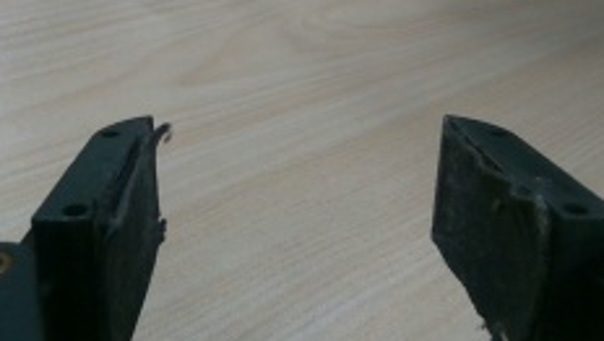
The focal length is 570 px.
Input: Where along the depth axis is the surface at <199, 9>, counting from the camera? A rough figure will do.
Output: 248 mm.
Input: Does the surface at <553, 285> or the surface at <256, 147> sit farther from the camera?
Output: The surface at <256, 147>.
Input: In this image, is the surface at <32, 84> over 79 mm away from the camera?
Output: Yes.
Input: Please verify whether the lens is less than 140 mm from the surface at <183, 154>.
Output: No.
Input: What distance separates the surface at <357, 311> from the camera? A rough figure will do.
Output: 151 mm.
Input: How long would a straight line from the surface at <199, 9> to the surface at <256, 147> be? A rough figure will do.
Output: 94 mm.
Input: Please tell me the depth of the surface at <157, 97> as seen from the camera. A rough figure will do.
Output: 197 mm.
